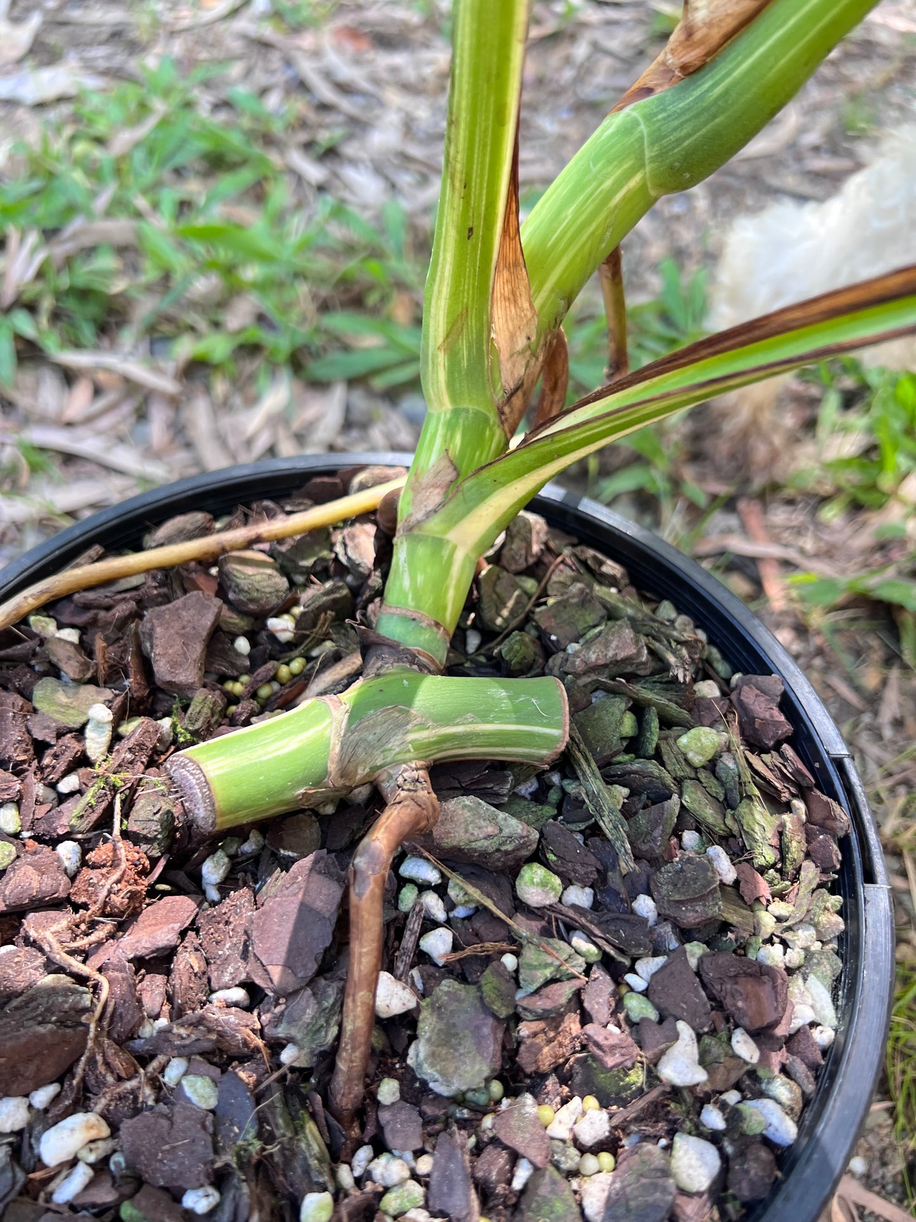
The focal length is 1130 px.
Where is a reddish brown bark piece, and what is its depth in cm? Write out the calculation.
Pixel: (295, 923)
Edges: (267, 990), (325, 851)
Size in the image = sqrt((325 - 267)**2 + (990 - 851)**2) = 151 px
Physical size ~ 3.3 cm
Distance = focal length * physical size / size in the image = 1130 * 3.3 / 151 = 24.7 cm
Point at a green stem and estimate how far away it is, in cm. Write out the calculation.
Pixel: (366, 742)
Edges: (176, 782), (565, 698)
Size in the image = sqrt((565 - 176)**2 + (782 - 698)**2) = 398 px
Physical size ~ 8.9 cm
Distance = focal length * physical size / size in the image = 1130 * 8.9 / 398 = 25.3 cm
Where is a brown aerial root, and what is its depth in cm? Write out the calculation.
Pixel: (370, 929)
Edges: (348, 1134), (407, 764)
Size in the image = sqrt((407 - 348)**2 + (1134 - 764)**2) = 375 px
Physical size ~ 7.5 cm
Distance = focal length * physical size / size in the image = 1130 * 7.5 / 375 = 22.6 cm
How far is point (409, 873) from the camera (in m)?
0.258
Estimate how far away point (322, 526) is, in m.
0.312
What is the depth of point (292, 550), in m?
0.312
